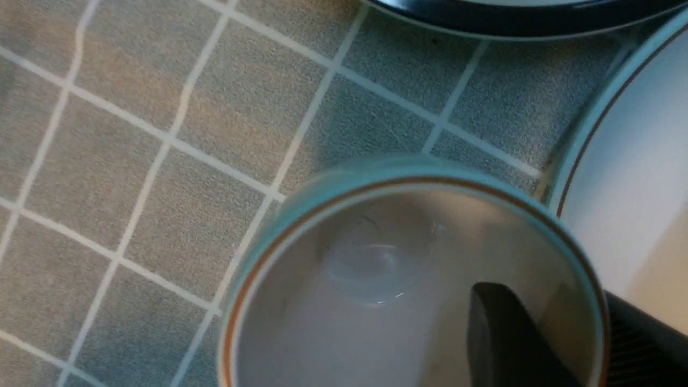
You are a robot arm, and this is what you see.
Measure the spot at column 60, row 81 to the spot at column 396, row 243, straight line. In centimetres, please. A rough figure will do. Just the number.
11

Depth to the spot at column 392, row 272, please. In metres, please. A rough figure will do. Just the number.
0.13

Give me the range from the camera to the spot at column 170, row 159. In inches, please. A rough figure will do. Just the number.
6

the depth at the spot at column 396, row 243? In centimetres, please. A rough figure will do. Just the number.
13

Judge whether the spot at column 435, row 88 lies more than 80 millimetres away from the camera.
yes

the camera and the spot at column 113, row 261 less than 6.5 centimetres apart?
no

